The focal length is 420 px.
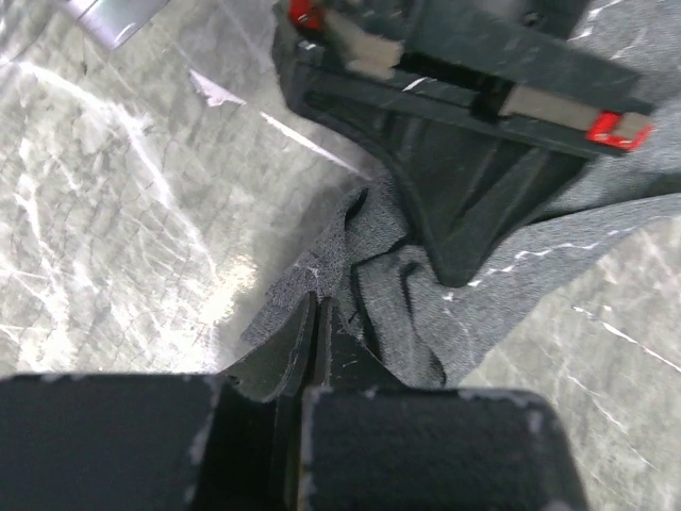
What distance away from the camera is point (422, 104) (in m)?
0.106

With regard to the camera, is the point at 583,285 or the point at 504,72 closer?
the point at 504,72

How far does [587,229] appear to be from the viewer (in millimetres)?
192

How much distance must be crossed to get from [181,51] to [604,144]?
174 mm

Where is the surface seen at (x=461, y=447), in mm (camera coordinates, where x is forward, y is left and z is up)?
(31, -9, -14)

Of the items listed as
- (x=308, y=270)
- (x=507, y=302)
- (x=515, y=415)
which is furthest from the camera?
(x=507, y=302)

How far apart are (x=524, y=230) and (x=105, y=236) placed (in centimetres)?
18.8

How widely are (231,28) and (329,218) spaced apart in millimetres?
99

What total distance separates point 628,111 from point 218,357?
17.6 cm

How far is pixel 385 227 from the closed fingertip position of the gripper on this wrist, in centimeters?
4.9

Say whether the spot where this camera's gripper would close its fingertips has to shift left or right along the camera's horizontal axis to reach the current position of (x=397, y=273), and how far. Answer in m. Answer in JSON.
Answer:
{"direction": "right", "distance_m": 0.032}

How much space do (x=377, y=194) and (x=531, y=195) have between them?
6.2 cm

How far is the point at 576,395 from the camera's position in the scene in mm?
214

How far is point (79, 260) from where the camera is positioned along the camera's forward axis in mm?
182

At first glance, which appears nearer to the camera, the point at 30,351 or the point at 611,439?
the point at 30,351

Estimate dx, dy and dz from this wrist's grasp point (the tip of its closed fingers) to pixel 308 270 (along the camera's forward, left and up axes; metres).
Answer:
(0.017, 0.006, 0.013)

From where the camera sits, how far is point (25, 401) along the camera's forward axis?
0.107ft

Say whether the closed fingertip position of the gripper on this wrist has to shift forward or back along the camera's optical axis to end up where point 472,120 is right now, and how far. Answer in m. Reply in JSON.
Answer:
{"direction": "back", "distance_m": 0.039}

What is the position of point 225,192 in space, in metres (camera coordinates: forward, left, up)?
(0.190, 0.052, 0.030)

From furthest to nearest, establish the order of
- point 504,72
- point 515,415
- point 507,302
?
point 507,302
point 504,72
point 515,415

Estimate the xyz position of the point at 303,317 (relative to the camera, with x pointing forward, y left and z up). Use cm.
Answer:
(11.9, 1.0, -1.7)

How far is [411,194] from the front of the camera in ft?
0.445

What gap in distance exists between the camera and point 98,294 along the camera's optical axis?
0.602 feet

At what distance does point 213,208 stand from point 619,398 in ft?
0.750

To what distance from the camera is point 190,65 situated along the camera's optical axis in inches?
7.41

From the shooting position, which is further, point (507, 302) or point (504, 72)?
point (507, 302)

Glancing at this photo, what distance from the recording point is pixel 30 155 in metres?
0.180
